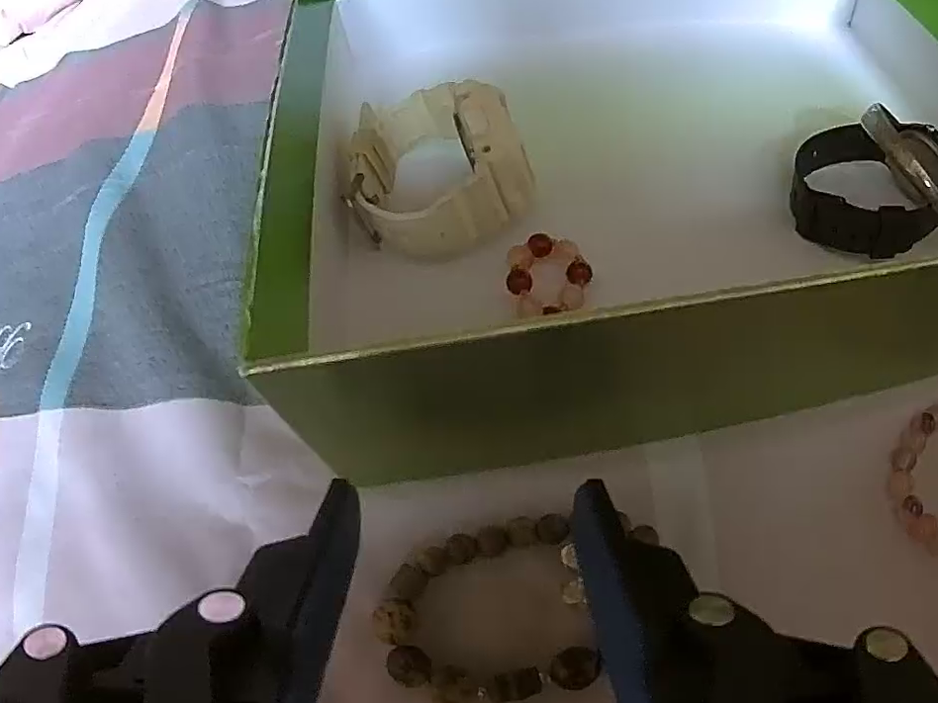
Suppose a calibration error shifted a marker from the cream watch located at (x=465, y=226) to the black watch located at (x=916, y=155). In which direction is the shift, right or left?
right

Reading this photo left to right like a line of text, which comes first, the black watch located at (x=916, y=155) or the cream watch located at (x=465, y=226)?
the cream watch

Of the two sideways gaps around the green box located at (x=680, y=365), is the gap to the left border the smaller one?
no

